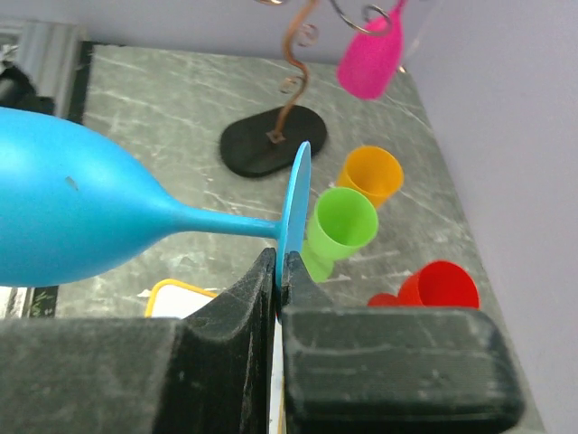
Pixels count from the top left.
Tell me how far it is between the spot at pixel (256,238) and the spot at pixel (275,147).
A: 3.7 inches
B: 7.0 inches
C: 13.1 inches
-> B
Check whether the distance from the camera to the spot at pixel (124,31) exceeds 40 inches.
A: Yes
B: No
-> B
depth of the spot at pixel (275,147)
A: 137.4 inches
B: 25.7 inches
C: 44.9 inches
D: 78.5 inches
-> B
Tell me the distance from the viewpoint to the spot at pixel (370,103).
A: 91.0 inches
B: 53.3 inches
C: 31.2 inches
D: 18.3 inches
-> C
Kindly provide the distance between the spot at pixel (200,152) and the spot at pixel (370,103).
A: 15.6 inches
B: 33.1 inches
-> A
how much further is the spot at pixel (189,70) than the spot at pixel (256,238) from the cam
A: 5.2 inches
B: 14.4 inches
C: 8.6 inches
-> A
